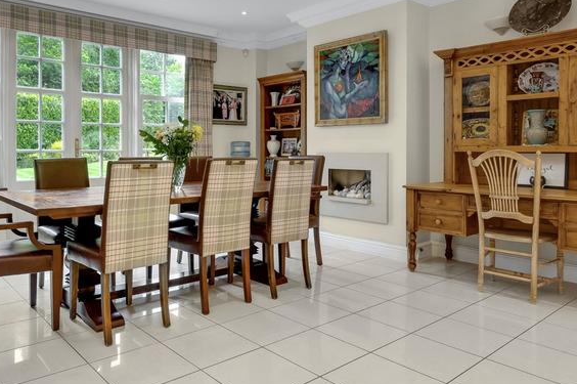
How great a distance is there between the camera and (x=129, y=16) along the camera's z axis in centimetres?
521

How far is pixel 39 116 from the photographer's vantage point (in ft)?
15.6

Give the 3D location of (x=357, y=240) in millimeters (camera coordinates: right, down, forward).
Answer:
(707, 500, 5149)

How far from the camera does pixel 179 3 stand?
4983mm

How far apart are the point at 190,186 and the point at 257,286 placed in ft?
3.39

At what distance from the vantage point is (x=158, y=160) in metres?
2.58

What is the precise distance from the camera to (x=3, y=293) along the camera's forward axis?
3.32 metres

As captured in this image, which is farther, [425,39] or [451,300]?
[425,39]

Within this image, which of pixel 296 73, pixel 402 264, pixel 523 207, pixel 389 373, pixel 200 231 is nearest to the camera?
pixel 389 373

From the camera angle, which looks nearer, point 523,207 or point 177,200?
point 177,200

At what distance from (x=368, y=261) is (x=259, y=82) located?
320 centimetres

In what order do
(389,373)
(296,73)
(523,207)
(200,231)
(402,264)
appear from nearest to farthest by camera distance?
(389,373) → (200,231) → (523,207) → (402,264) → (296,73)

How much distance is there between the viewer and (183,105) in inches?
237

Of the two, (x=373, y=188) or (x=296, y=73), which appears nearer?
(x=373, y=188)

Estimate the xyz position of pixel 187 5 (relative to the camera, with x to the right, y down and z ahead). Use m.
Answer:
(-1.15, -2.12, 5.07)

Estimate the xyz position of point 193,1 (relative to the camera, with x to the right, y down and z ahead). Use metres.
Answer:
(-1.05, -2.10, 4.93)

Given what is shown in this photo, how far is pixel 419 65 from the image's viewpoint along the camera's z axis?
4.81m

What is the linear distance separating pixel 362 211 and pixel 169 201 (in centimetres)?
274

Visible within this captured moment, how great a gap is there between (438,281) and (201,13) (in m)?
3.90

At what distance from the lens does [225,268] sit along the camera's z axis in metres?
4.17

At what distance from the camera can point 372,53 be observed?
4835mm

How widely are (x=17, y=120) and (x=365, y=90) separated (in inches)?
145

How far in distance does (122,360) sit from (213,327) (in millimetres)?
633
